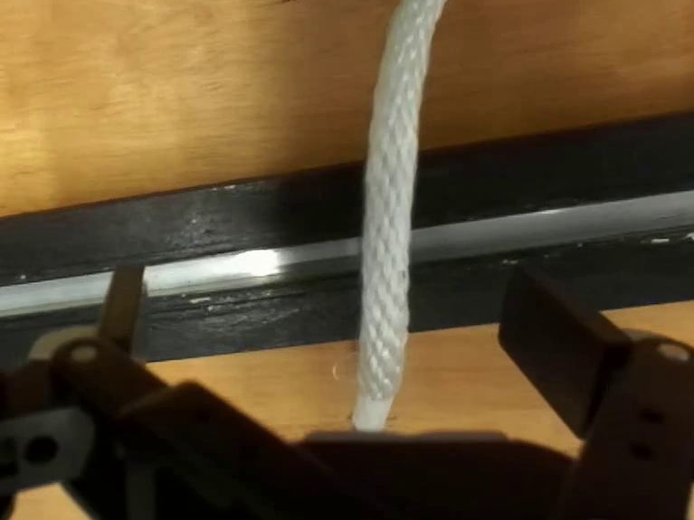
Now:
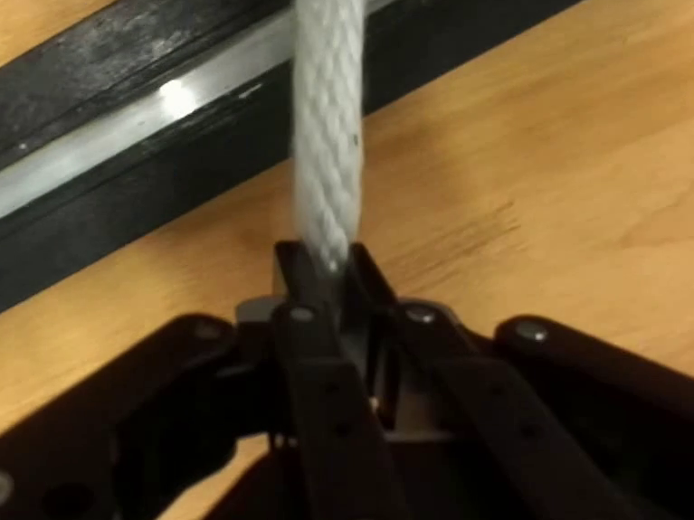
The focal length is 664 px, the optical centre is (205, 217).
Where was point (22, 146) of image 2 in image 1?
[22, 276]
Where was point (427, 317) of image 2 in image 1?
on the gripper
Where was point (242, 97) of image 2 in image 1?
[192, 301]
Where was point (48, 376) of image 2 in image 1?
out of view
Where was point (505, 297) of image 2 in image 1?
hidden
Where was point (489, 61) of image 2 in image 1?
hidden
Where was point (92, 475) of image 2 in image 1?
on the gripper
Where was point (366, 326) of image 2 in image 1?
on the gripper
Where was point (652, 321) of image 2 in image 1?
out of view
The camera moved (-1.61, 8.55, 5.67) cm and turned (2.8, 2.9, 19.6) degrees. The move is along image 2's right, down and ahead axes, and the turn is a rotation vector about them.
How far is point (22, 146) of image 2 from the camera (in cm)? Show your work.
Same point in image 1: (22, 276)
Lens distortion: small
Corrected for the turn = (22, 276) rotated by (-2.8, -2.9, -19.6) degrees = (21, 375)
Disparity in y = 375 - 146 = 229 px
Pixels from centre = 375 - 217 = 158 px
Depth = (focal length × move down - pixels from centre × move ahead) / disparity = (664 × 8.55 - 158 × 5.67) / 229 = (5677.2 - 895.86) / 229 = 4781.34 / 229 = 20.9 cm
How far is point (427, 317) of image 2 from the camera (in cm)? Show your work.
Same point in image 1: it moves with the camera, so can't triangulate
Depth ≈ 12.7 cm
